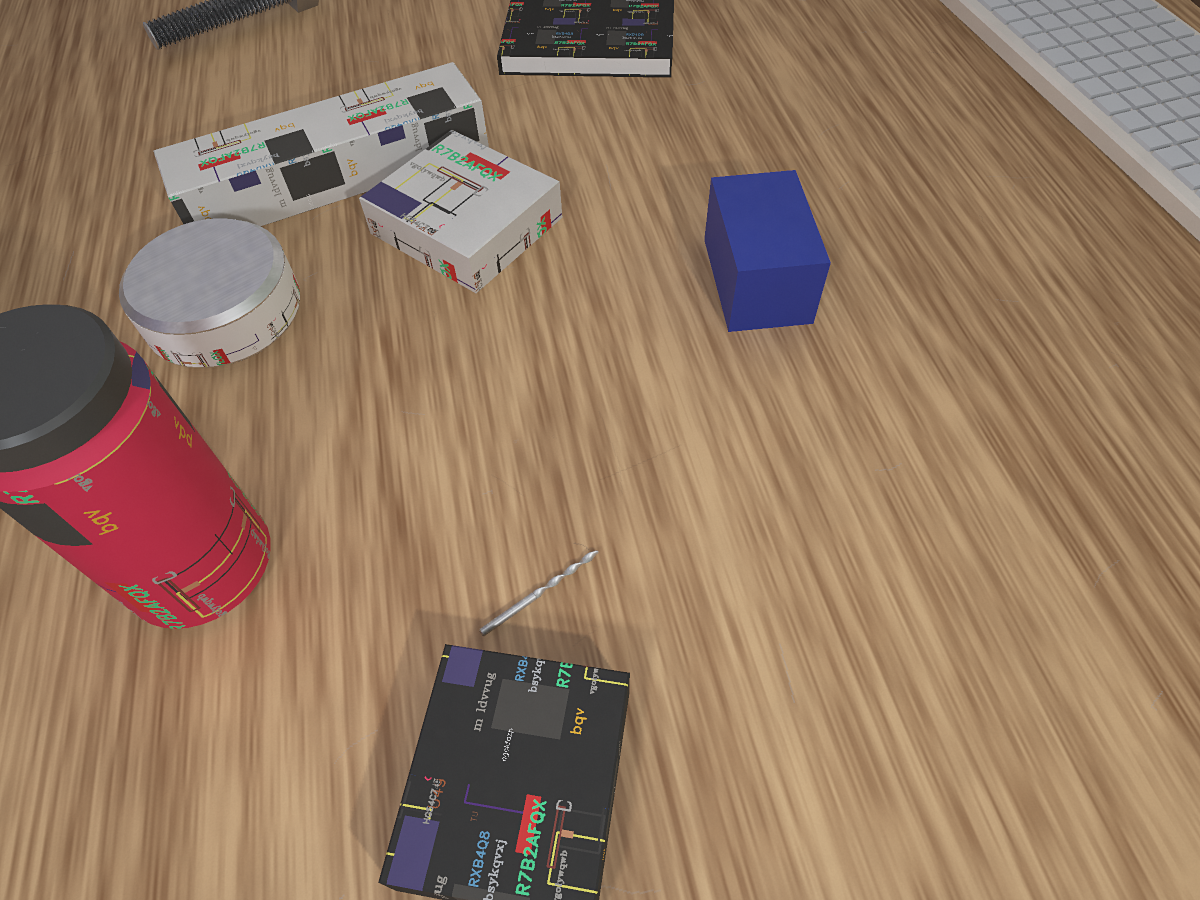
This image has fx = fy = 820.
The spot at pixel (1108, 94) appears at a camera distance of 528 mm.
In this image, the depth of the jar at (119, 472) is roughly 267 mm.
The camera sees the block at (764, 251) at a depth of 412 mm.
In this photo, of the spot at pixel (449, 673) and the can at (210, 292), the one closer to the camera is the spot at pixel (449, 673).
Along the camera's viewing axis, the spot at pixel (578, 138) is 539 mm out.
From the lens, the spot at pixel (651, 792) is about 312 mm away.
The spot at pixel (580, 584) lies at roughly 361 mm from the camera.
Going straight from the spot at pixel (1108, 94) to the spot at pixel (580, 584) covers 475 mm.
